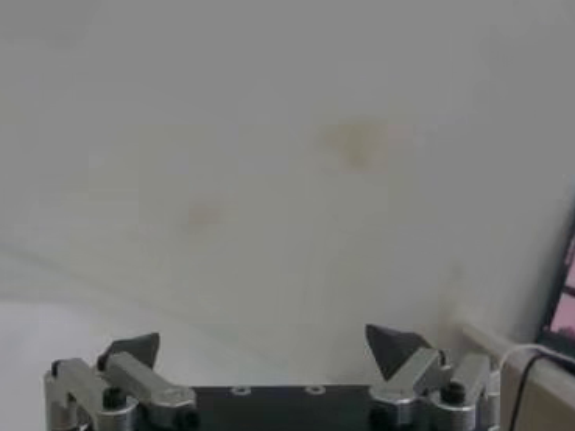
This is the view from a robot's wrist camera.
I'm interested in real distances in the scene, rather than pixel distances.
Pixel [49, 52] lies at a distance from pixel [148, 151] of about 18.2 cm.
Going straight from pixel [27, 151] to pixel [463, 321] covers 65.3 cm.
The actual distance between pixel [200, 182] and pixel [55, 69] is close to 23.9 cm.
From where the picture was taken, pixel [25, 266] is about 61.6 cm away.
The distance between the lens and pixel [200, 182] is 68.6 cm.
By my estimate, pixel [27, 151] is 64.4 cm from the camera.
